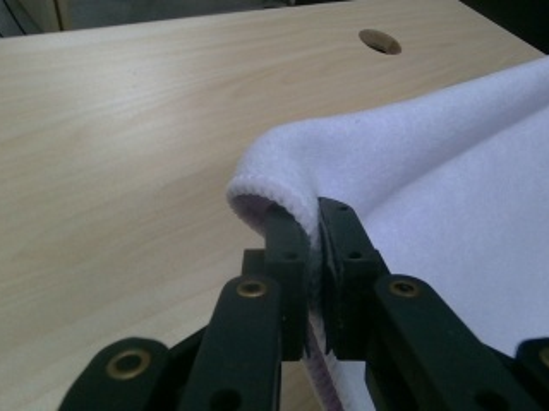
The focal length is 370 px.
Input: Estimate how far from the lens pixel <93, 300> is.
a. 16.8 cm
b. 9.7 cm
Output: a
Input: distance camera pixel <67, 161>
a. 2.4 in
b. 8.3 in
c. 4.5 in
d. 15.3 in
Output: b
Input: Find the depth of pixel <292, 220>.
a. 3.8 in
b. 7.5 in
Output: a
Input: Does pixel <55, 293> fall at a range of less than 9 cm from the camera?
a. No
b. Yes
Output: a
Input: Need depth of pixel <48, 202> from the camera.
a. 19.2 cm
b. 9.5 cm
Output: a
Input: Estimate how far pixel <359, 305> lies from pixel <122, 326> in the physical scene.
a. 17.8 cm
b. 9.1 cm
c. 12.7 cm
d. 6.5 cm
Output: c
